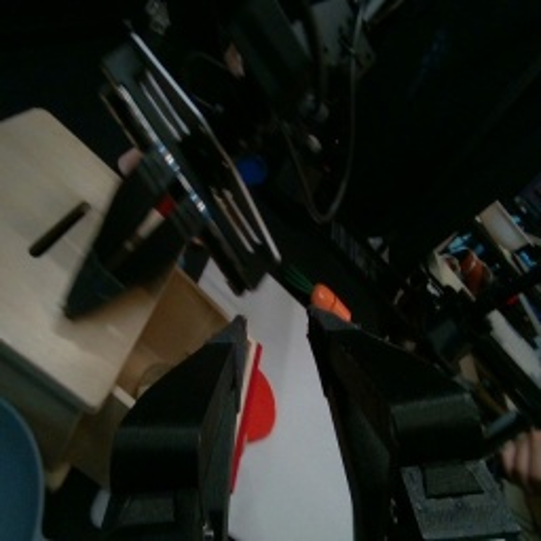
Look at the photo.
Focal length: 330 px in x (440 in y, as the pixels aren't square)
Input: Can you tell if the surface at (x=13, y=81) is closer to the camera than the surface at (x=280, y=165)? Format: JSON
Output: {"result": true}
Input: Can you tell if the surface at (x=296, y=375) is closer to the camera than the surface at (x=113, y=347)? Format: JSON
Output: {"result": false}
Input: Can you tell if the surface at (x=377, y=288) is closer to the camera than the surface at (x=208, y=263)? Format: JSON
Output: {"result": false}
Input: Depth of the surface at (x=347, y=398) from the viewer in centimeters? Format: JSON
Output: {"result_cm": 11.6}
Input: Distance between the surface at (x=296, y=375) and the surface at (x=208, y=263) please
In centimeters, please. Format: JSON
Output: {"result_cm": 17.0}
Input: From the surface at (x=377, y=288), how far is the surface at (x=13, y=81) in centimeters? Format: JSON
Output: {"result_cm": 69.6}
